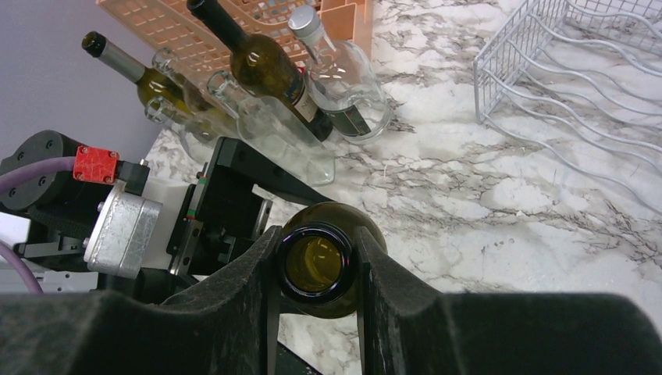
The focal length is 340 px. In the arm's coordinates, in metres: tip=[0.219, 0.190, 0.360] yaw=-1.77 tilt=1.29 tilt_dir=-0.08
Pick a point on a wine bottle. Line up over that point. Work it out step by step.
Wine bottle: at (315, 261)
Where the gripper would land: (432, 295)
Error right in the picture ≈ 0.006 m, ignoring height (the point only appears left of the landing spot because of the viewpoint)
Error up in the picture ≈ -0.016 m, ignoring height (the point only appears above the landing spot because of the viewpoint)
Picture right, in the arm's axes = (cos(yaw), sin(yaw)) = (cos(-1.77), sin(-1.77)) = (-0.198, -0.980)
Picture up, in the arm's axes = (-sin(yaw), cos(yaw)) = (0.980, -0.198)
Move = error right × picture right + error up × picture up = 0.006 × (-0.198, -0.980) + (-0.016) × (0.980, -0.198) = (-0.017, -0.003) m
Target = tip + move = (0.219, 0.190) + (-0.017, -0.003) = (0.202, 0.187) m
Distance to move = √((-0.017)² + (-0.003)²) = 0.017 m
Lined up before moving (within 0.02 m)? 0.017 < 0.02, so yes
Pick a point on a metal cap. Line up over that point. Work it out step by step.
Metal cap: at (304, 23)
Where the gripper would land: (432, 295)
Error right in the picture ≈ -0.068 m
Error up in the picture ≈ 0.261 m
Picture right, in the arm's axes = (cos(yaw), sin(yaw)) = (cos(-1.77), sin(-1.77)) = (-0.198, -0.980)
Picture up, in the arm's axes = (-sin(yaw), cos(yaw)) = (0.980, -0.198)
Move = error right × picture right + error up × picture up = -0.068 × (-0.198, -0.980) + 0.261 × (0.980, -0.198) = (0.269, 0.015) m
Target = tip + move = (0.219, 0.190) + (0.269, 0.015) = (0.488, 0.205) m
Distance to move = √(0.269² + 0.015²) = 0.269 m
Lined up before moving (within 0.02 m)? 0.269 ≥ 0.02, so no
